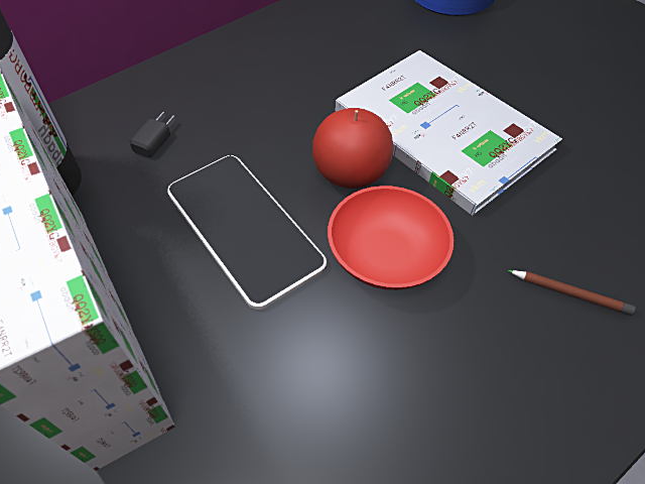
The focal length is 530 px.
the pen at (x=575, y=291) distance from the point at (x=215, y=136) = 35.8 cm
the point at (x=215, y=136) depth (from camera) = 53.9 cm
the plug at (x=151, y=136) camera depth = 51.2 cm
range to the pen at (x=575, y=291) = 44.0 cm
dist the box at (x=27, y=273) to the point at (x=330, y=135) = 28.0 cm
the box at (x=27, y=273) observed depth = 24.6 cm
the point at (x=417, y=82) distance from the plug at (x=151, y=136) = 28.1 cm
